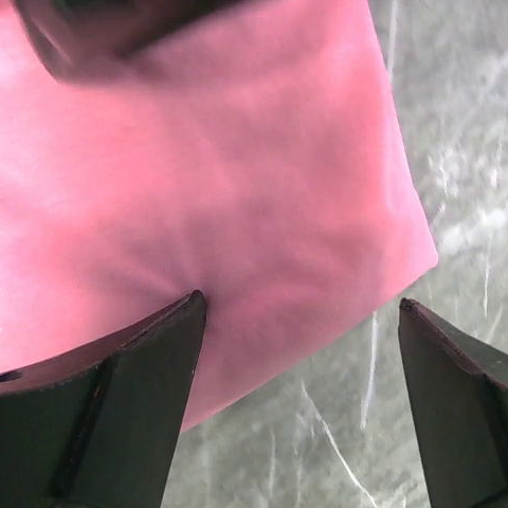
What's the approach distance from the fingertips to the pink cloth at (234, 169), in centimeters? 3.9 centimeters.
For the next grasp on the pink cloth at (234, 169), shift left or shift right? Left.
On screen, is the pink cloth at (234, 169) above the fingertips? Yes.
